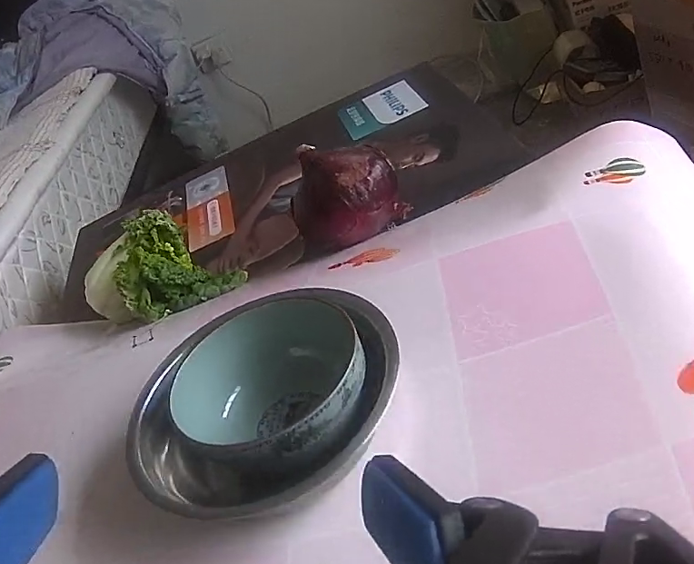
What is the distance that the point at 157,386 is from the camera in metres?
0.420

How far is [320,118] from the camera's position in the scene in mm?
880

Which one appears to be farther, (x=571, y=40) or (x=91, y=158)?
(x=571, y=40)

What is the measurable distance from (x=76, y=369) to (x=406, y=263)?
0.971ft

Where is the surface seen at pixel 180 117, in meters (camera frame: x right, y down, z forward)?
(-0.427, -0.436, 1.721)

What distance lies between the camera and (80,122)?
1193 millimetres

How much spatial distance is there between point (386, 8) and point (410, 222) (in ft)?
4.363

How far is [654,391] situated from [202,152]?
161.0 cm

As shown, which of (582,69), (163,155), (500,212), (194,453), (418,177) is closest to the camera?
(194,453)

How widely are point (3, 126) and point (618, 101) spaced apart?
1259 mm

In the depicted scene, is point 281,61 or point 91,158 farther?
point 281,61

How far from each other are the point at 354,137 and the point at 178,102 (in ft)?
2.666

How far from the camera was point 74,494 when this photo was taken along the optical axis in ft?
1.425

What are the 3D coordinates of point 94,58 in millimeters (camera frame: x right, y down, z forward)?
(-529, -493, 1353)

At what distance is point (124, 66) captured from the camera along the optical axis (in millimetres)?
1404

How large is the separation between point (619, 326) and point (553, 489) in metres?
0.113

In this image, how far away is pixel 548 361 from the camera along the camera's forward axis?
1.253 feet

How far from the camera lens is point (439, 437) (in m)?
0.371

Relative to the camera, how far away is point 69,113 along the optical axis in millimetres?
1197

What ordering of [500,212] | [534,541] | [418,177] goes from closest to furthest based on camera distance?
1. [534,541]
2. [500,212]
3. [418,177]

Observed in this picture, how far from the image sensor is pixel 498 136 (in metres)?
0.687

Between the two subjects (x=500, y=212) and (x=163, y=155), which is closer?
(x=500, y=212)

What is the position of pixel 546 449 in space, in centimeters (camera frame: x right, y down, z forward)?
(10.6, 8.4, 33.8)
